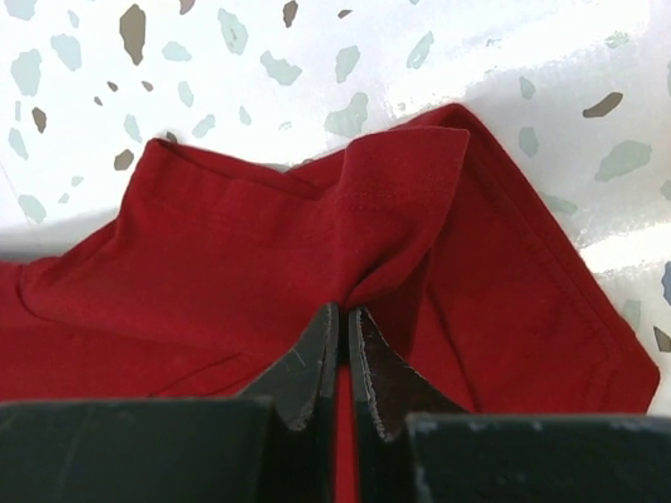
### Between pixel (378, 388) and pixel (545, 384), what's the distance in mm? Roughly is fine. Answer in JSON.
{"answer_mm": 154}

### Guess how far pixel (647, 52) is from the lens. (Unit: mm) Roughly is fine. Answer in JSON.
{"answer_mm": 173}

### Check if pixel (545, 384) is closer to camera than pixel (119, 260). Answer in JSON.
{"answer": true}

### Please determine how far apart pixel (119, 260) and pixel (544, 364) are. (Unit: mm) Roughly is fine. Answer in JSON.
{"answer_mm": 205}

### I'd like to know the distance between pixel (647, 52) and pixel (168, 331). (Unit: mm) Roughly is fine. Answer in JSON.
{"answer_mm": 230}

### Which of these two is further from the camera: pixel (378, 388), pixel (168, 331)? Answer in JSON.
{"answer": "pixel (168, 331)"}

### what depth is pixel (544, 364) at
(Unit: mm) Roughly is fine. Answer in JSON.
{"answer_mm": 208}

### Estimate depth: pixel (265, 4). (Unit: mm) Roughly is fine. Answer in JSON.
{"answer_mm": 208}

